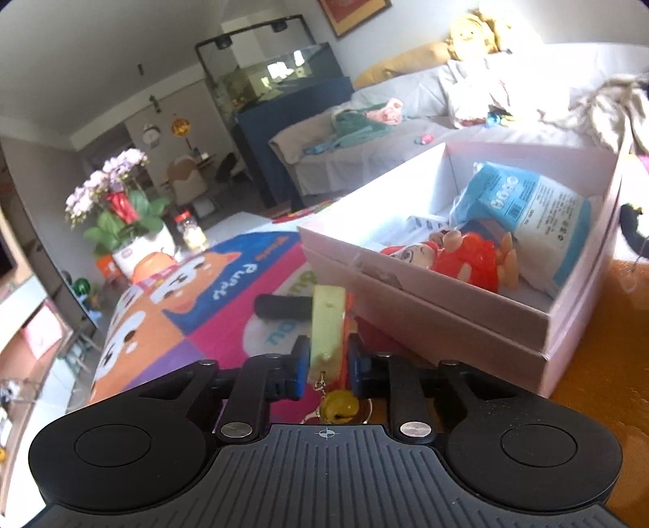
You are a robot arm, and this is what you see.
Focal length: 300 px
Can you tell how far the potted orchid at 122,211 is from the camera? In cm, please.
92.3 cm
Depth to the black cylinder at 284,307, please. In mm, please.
261 mm
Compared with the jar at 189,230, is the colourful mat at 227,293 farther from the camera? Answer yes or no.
No
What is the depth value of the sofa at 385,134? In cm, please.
125.8 cm
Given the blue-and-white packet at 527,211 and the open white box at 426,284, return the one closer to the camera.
The open white box
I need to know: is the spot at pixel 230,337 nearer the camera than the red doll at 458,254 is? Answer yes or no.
No
